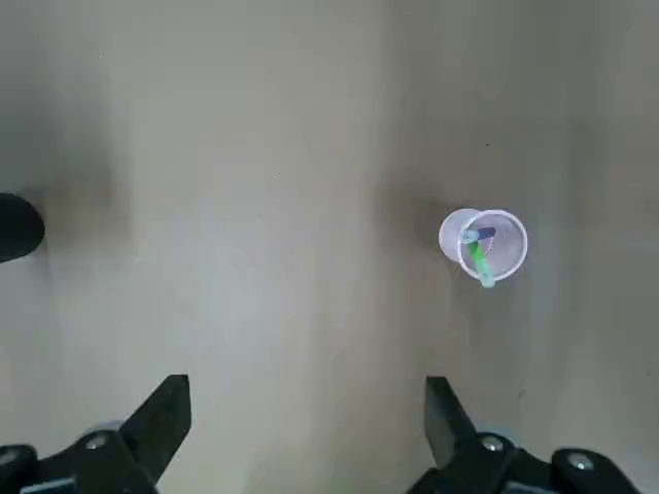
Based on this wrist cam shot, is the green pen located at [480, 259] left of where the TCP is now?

no

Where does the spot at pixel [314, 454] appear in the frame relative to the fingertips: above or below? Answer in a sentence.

In the frame, the spot at pixel [314, 454] is below the fingertips.

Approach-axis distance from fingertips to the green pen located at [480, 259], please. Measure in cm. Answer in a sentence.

For the fingertips to be even with the green pen located at [480, 259], the arm must advance 36.4 cm.

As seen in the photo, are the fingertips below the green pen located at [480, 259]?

Yes.

